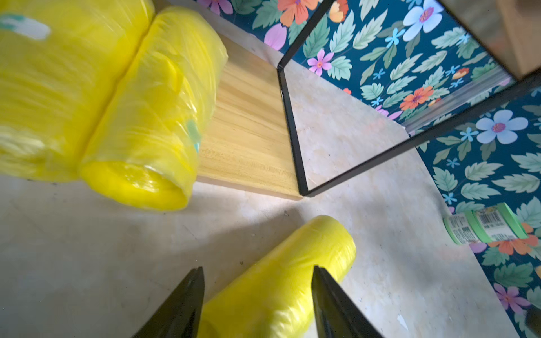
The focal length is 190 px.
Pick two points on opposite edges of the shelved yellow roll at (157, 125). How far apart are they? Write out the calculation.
Actual size ~ 14.0 cm
Edge pixels: (125, 204), (202, 18)
Size in the image = sqrt((202 - 125)**2 + (204 - 18)**2) = 201 px
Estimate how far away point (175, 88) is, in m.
0.106
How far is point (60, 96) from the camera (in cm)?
8.1
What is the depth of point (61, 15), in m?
0.090
